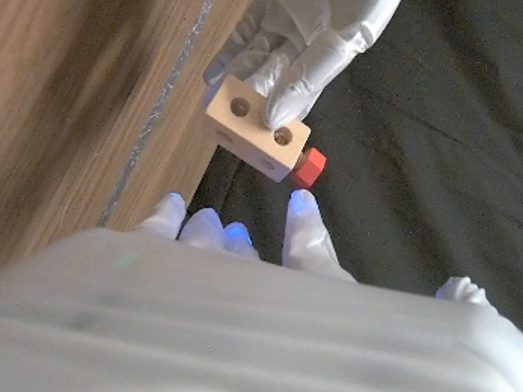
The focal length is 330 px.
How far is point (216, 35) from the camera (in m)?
0.45
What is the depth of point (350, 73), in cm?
68.4
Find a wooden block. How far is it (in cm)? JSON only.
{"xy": [269, 150], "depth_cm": 20.7}
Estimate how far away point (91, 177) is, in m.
0.32
